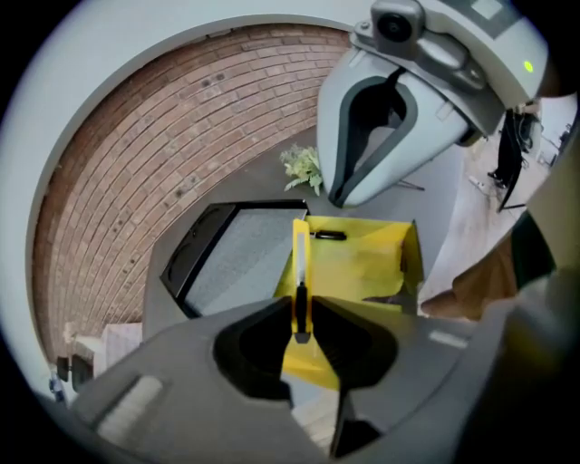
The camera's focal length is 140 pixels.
[INFO] point (197, 252) distance from lens (mm): 204
[INFO] farthest of point (293, 203) and the black slider located at (302, 303): point (293, 203)
[INFO] closer: point (376, 154) or point (259, 156): point (376, 154)
[INFO] point (231, 246) or point (278, 271) farther away: point (231, 246)
[INFO] depth at point (236, 305) (mm): 140
